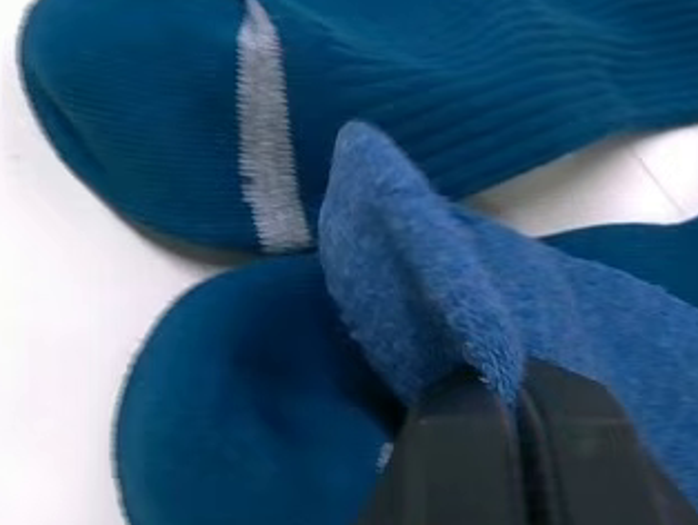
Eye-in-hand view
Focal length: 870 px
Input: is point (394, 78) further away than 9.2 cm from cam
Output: yes
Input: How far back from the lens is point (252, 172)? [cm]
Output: 14.1 cm
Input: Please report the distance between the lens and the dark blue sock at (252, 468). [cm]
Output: 11.4 cm
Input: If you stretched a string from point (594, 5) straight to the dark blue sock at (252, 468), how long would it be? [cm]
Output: 15.3 cm
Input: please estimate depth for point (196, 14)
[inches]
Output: 5.6 in
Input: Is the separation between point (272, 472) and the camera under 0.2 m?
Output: yes
